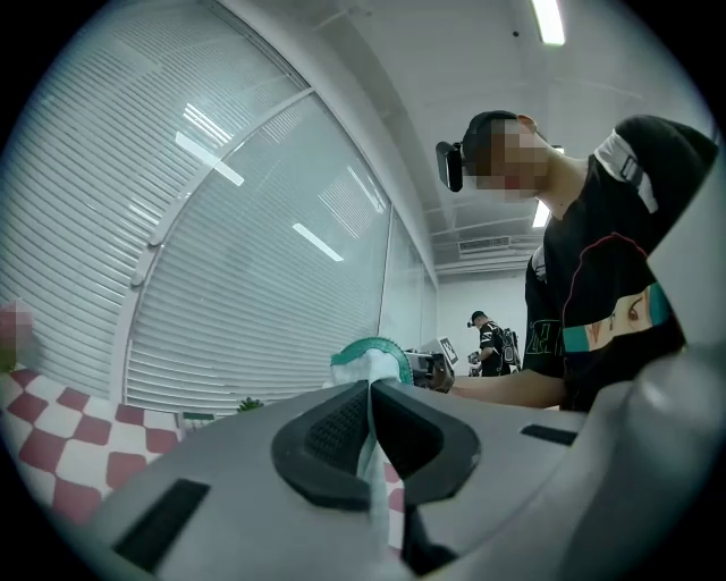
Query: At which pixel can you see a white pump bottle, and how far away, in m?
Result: can't see any white pump bottle
Query: Give the pixel coordinates of any blinds.
Result: x=226, y=283
